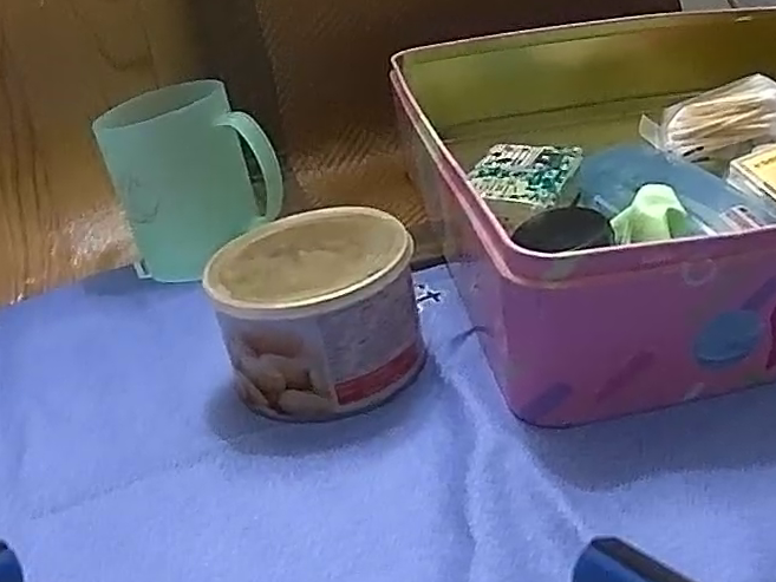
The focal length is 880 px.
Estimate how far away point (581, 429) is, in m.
0.299
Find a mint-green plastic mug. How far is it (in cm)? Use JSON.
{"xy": [189, 180], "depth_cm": 45.9}
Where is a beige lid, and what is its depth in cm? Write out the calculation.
Pixel: (312, 257)
Edge pixels: (204, 286), (408, 233)
Size in the image = √((408 - 204)² + (286 - 233)²) = 211 px
Physical size ≈ 8.2 cm
Depth = focal length · physical size / size in the image = 880 · 8.2 / 211 = 34.2 cm
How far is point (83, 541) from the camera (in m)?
0.302
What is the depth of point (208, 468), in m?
0.325
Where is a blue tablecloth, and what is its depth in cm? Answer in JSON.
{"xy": [289, 514], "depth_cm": 29.5}
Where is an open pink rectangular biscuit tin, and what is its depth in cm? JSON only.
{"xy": [679, 337], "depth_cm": 28.3}
